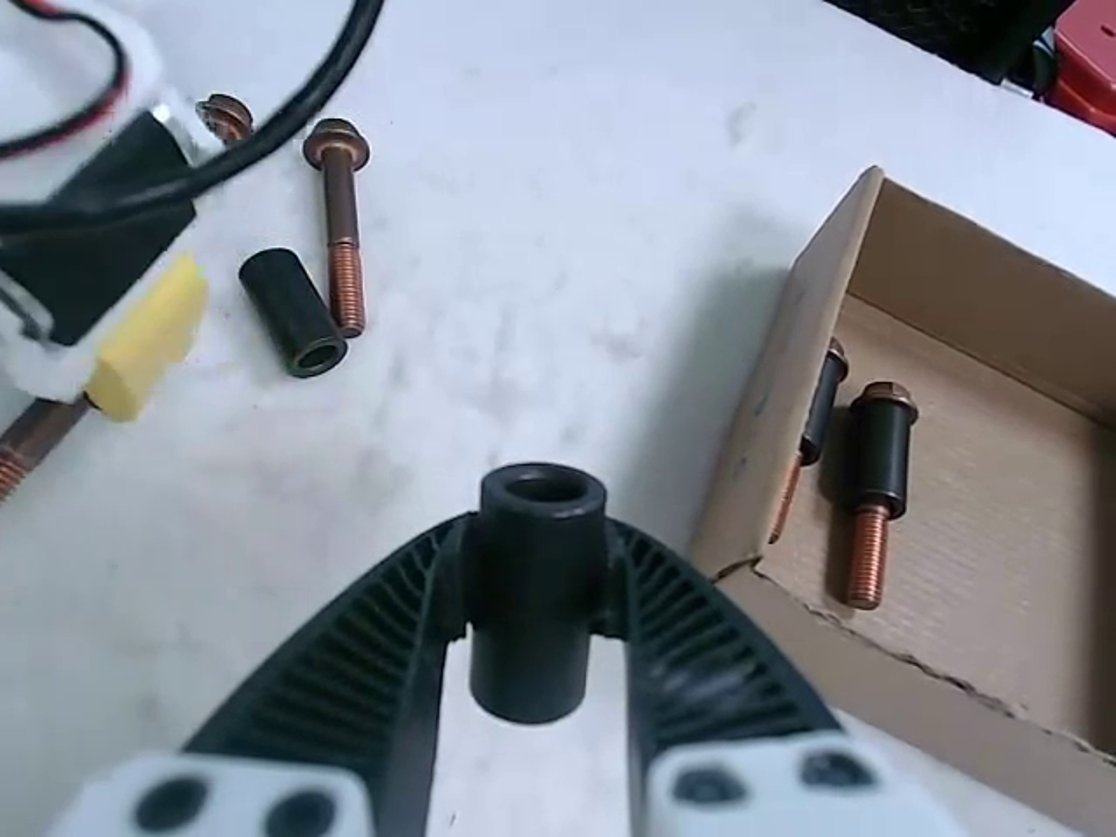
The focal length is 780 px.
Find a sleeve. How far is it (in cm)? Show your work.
Location: (532, 642)
Endpoints: (535, 462), (535, 724)
Apparent span = 724 - 462 = 262 px
Real span ≈ 4.3 cm
Distance from the camera = focal length · real span / apparent span = 780 · 4.3 / 262 = 12.8 cm
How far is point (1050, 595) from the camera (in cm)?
25.8
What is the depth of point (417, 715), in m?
0.09
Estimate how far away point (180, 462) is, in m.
0.21
